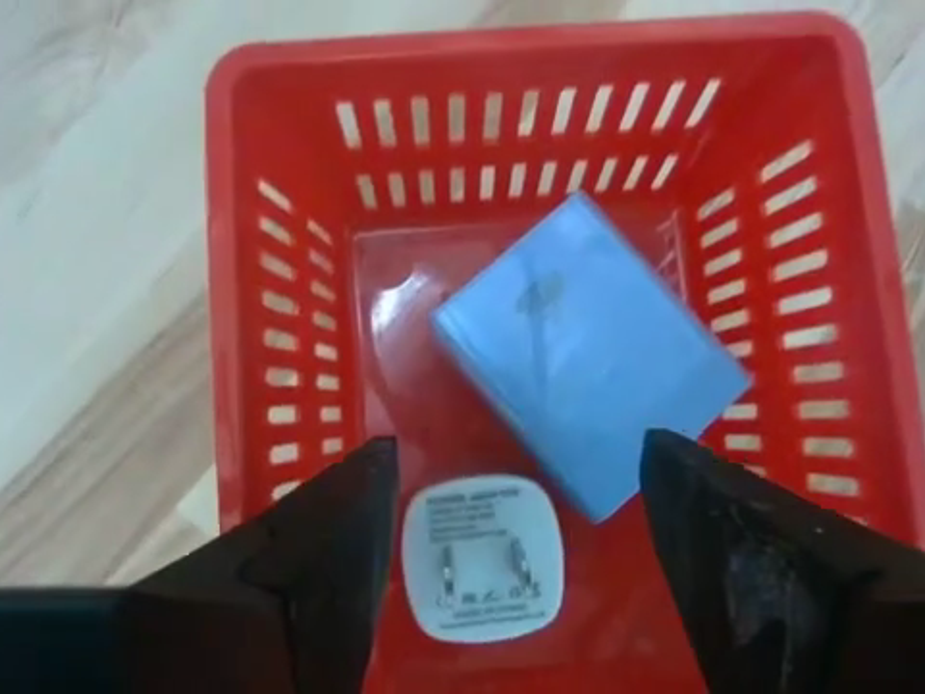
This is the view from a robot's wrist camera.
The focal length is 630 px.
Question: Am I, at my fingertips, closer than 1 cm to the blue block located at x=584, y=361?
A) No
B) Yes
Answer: A)

